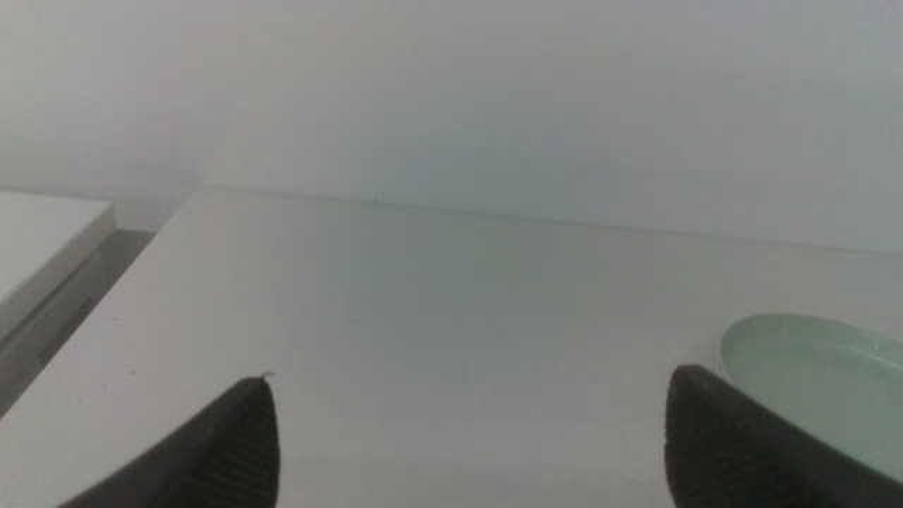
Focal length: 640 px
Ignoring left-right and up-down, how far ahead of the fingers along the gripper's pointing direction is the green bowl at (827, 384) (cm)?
27.7
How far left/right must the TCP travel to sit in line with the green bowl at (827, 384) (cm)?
25.7 to the right
